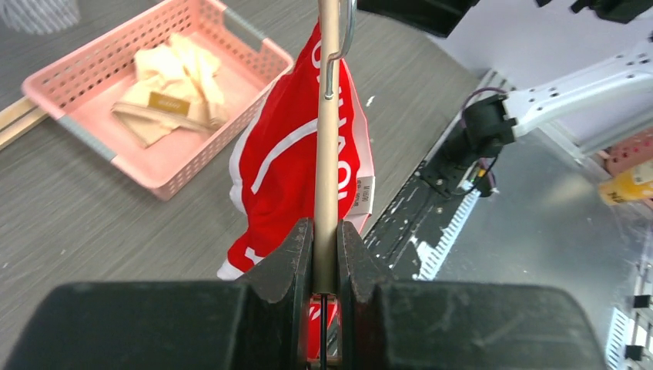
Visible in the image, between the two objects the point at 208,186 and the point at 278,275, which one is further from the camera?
the point at 208,186

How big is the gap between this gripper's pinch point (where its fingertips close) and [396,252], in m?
0.42

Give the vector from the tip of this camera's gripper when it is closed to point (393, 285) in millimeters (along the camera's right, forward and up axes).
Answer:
(10, -111, 6)

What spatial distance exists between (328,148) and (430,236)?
473 mm

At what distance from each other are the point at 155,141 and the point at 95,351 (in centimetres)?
52.5

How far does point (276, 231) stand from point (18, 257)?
35.8 cm

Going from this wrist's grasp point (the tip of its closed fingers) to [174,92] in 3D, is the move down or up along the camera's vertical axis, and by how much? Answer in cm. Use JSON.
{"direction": "up", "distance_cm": 15.7}

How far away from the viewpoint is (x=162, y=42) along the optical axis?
1.778ft

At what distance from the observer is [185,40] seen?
20.64 inches

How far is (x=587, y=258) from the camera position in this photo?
67.3 cm

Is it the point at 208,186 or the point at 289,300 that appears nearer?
the point at 289,300

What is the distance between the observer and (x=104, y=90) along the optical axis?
49.8 cm

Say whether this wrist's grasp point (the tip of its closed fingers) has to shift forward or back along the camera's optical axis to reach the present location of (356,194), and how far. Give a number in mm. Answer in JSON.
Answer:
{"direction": "forward", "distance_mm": 84}

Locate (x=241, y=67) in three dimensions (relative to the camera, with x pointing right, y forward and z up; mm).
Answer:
(-150, 588, 212)

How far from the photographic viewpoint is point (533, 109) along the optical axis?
505mm

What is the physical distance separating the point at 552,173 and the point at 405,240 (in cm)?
43.2

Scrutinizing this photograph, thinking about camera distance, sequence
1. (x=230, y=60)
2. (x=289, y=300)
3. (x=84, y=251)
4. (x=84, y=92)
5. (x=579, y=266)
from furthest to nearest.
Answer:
(x=579, y=266), (x=230, y=60), (x=84, y=92), (x=84, y=251), (x=289, y=300)

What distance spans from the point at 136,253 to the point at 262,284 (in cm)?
43.1

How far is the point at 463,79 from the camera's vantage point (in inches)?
30.53

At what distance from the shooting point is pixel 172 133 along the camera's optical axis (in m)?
0.51

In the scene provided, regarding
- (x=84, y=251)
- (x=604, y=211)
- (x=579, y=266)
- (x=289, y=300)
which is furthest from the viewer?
(x=604, y=211)

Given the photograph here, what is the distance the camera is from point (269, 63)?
1.810ft

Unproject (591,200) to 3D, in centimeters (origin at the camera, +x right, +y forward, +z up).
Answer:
(60.0, 74.5, -3.1)

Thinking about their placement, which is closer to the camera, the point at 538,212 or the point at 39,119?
the point at 39,119

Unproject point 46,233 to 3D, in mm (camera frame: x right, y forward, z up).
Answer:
(-349, 411, -57)

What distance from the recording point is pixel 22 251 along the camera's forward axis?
397mm

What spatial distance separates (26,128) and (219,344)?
0.56m
